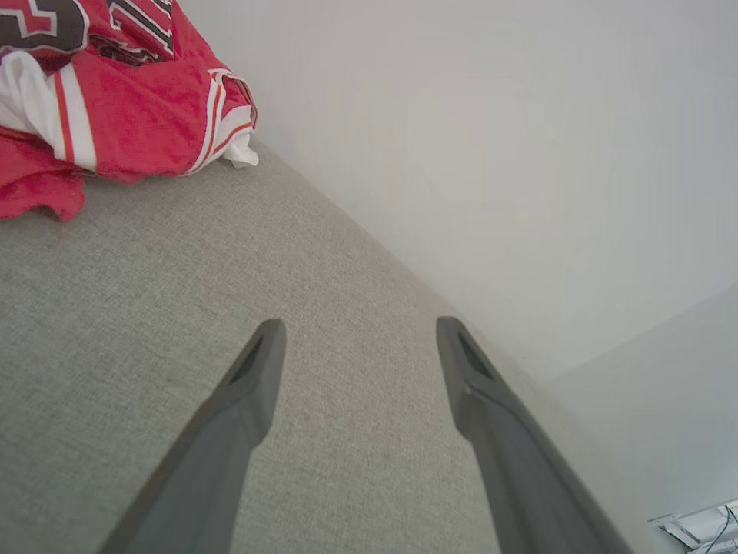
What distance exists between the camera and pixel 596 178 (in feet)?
1.94

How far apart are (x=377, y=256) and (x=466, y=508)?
255 millimetres

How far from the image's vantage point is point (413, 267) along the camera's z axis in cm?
68.0

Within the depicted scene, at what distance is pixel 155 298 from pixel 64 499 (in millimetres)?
97

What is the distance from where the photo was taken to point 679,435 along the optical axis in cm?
96.0

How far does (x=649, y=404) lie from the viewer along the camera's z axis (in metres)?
0.90

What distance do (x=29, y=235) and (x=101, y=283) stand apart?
0.124ft

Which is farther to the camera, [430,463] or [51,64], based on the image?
[430,463]

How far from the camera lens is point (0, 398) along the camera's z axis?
0.13m

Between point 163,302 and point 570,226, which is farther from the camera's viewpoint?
point 570,226

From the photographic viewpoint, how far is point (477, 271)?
68.2 centimetres

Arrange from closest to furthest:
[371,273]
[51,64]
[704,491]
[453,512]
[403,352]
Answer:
1. [51,64]
2. [453,512]
3. [403,352]
4. [371,273]
5. [704,491]

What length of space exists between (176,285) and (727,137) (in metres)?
0.76

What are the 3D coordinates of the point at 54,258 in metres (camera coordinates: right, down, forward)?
(-0.149, -0.009, 0.174)

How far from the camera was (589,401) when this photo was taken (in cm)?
89.6

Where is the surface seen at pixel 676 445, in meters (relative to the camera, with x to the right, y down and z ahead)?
(0.848, 0.462, 0.984)

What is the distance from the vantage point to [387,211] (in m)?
0.62

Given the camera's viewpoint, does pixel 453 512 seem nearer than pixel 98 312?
No

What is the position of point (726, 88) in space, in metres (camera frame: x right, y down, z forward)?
(0.501, -0.265, 0.512)

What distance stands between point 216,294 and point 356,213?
420 mm

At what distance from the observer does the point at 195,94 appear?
0.25m

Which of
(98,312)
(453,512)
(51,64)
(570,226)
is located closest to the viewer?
(98,312)

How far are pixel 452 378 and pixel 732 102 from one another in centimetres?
71.6
